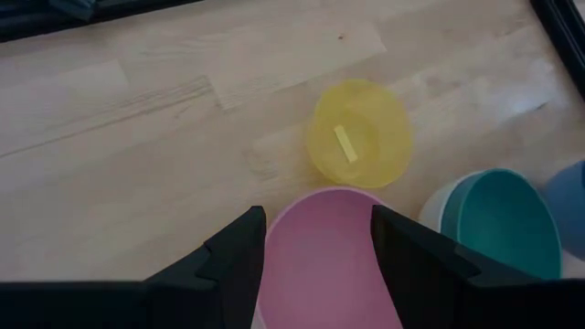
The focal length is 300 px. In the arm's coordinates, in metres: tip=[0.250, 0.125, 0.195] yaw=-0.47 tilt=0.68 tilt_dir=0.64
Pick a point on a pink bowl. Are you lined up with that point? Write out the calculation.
Pink bowl: at (324, 291)
Going straight down, the gripper lands at: (237, 233)
Error right in the image ~ 0.092 m
Error up in the image ~ -0.058 m
Image right, in the arm's axes = (cos(yaw), sin(yaw)) = (cos(-0.47), sin(-0.47)) = (0.892, -0.453)
Image up, in the arm's axes = (-sin(yaw), cos(yaw)) = (0.453, 0.892)
Move = error right * image right + error up * image up = 0.092 * (0.892, -0.453) + (-0.058) * (0.453, 0.892) = (0.056, -0.093) m
Target = tip + move = (0.250, 0.125) + (0.056, -0.093) = (0.306, 0.032) m
Distance to move = sqrt(0.056**2 + (-0.093)**2) = 0.109 m
Lined up (within 0.02 m)? 0.109 >= 0.02, so no
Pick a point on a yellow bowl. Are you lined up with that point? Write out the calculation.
Yellow bowl: at (360, 136)
Going straight down, the gripper lands at: (237, 233)
Error right in the image ~ 0.141 m
Error up in the image ~ 0.115 m
Image right, in the arm's axes = (cos(yaw), sin(yaw)) = (cos(-0.47), sin(-0.47)) = (0.892, -0.453)
Image up, in the arm's axes = (-sin(yaw), cos(yaw)) = (0.453, 0.892)
Move = error right * image right + error up * image up = 0.141 * (0.892, -0.453) + 0.115 * (0.453, 0.892) = (0.178, 0.039) m
Target = tip + move = (0.250, 0.125) + (0.178, 0.039) = (0.428, 0.164) m
Distance to move = sqrt(0.178**2 + 0.039**2) = 0.182 m
Lined up (within 0.02 m)? 0.182 >= 0.02, so no
